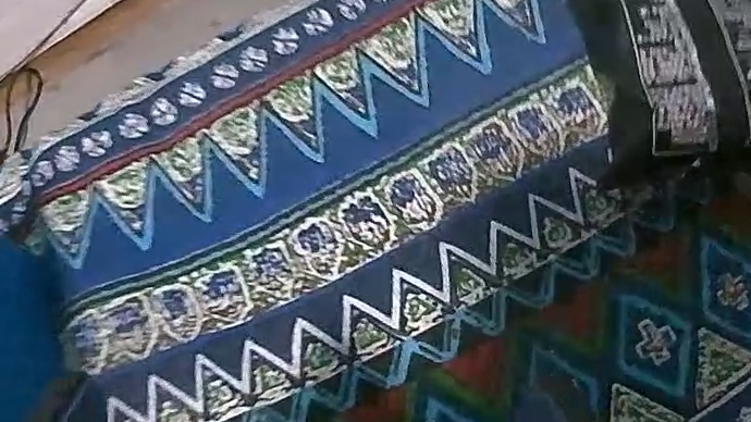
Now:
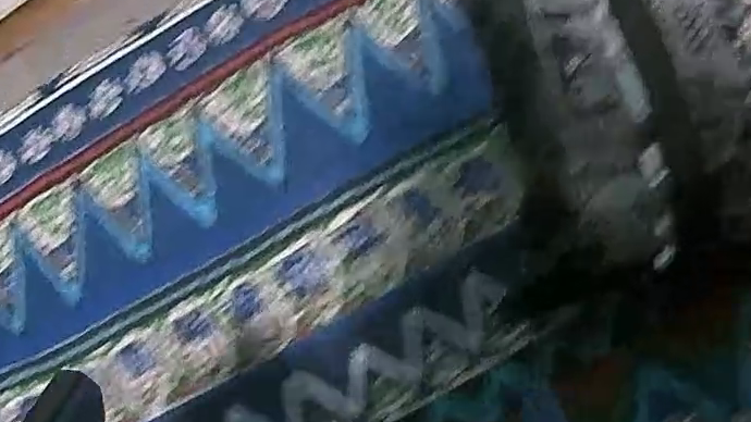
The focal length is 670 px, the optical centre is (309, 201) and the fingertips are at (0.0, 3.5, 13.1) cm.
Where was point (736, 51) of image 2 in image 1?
out of view
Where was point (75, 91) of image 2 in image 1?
[255, 39]
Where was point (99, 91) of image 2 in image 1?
[278, 37]
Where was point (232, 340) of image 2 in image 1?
[393, 221]
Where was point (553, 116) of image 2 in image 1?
[625, 52]
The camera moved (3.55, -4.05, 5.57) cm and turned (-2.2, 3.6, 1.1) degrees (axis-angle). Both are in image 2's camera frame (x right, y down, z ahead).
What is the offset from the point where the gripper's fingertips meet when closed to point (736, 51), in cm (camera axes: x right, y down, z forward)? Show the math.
Match in image 1: out of view, so can't triangulate
Estimated depth ≈ 14.4 cm
Right of the camera ≈ 11.0 cm
Down from the camera ≈ -3.9 cm
From the fingertips = (right, down, depth) - fingertips = (11.0, -3.9, 14.4) - (0.0, 3.5, 13.1) = (11.0, -7.4, 1.3) cm
Between the fingers? no
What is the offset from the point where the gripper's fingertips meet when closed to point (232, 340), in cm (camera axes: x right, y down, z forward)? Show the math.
Match in image 1: (393, 221)
Lens distortion: small
Corrected for the turn = (393, 221) rotated by (2.2, -3.6, -1.1) degrees = (351, 194)
Shift in y = 194 - 340 = -146 px
Pixels from centre = 194 - 201 = -7 px
Depth = (focal length * move down - pixels from centre * move ahead) / shift = (670 * (-4.05) - (-7) * 5.57) / (-146) = (-2713.5 - (-38.99)) / (-146) = -2674.51 / (-146) = 18.3 cm
Right of the camera = (x - centre x) * depth / focal length = (232 - 309) * 18.3 / 670 = -2.1 cm
Down from the camera = (y - centre y) * depth / focal length = (340 - 201) * 18.3 / 670 = 3.8 cm
From the fingertips = (right, down, depth) - fingertips = (-2.1, 3.8, 18.3) - (0.0, 3.5, 13.1) = (-2.1, 0.3, 5.2) cm
Between the fingers? no
